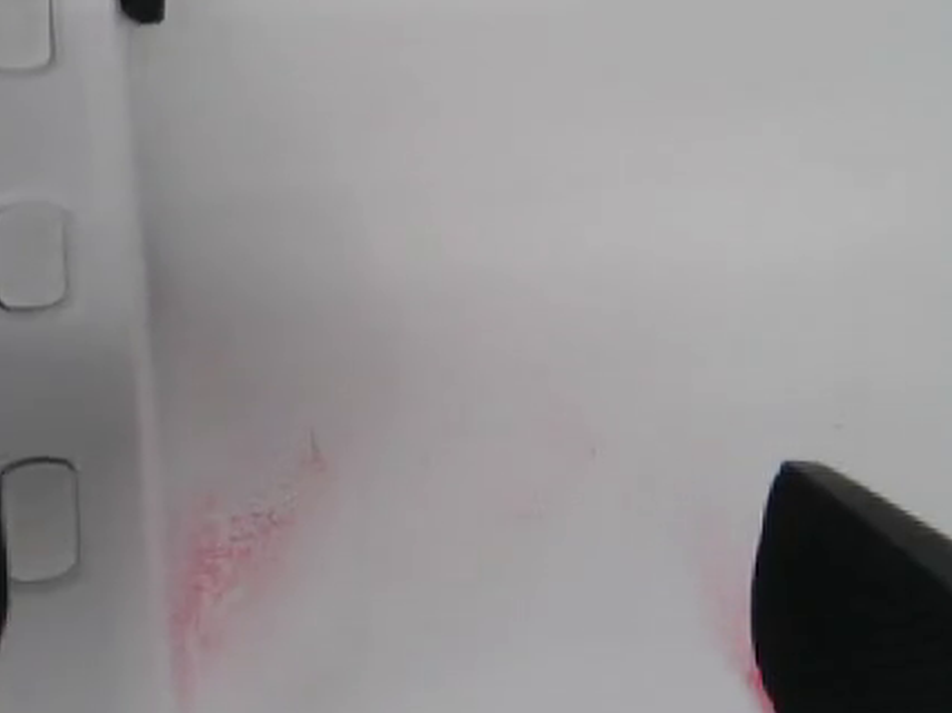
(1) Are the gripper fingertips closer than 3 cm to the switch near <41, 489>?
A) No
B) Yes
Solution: A
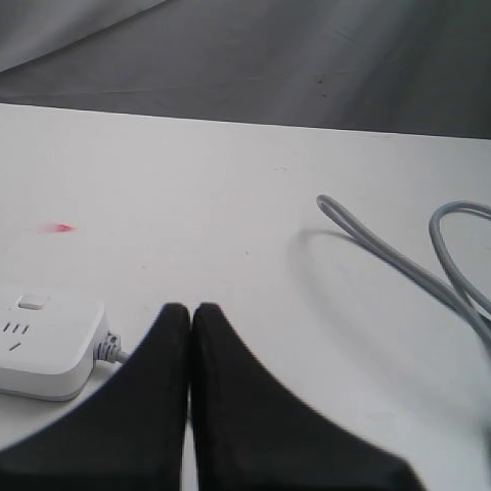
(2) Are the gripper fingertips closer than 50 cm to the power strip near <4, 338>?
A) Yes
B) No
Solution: A
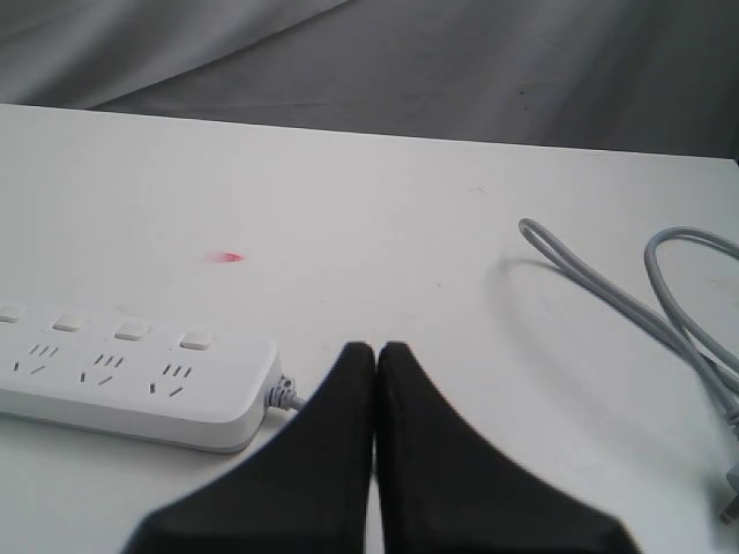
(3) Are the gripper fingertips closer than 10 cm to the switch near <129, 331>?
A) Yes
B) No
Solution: B
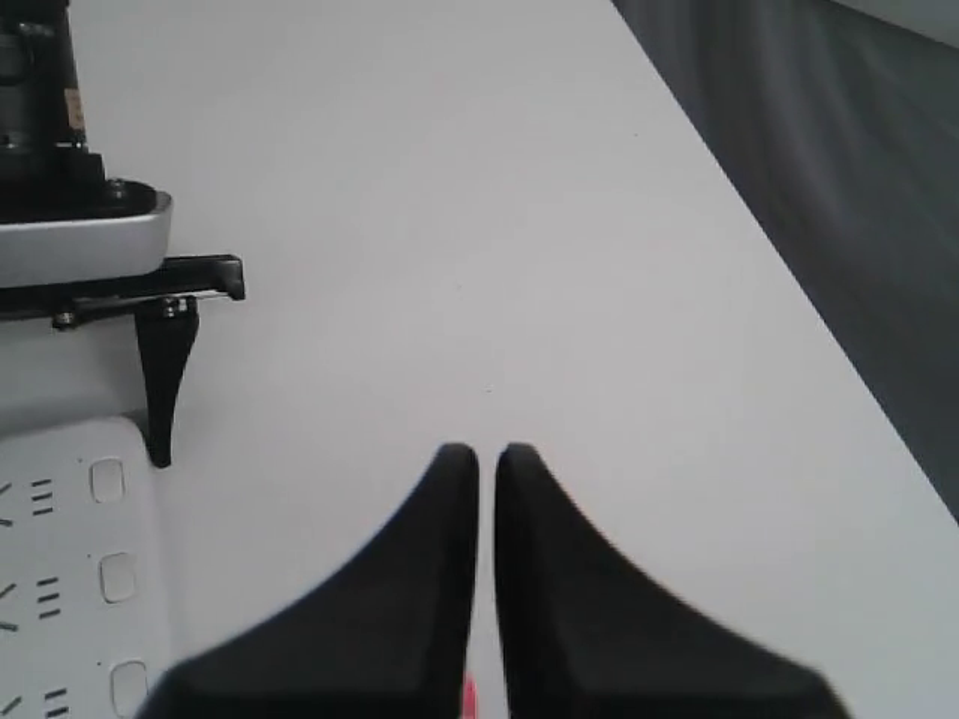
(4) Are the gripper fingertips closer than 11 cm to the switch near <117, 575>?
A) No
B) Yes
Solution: A
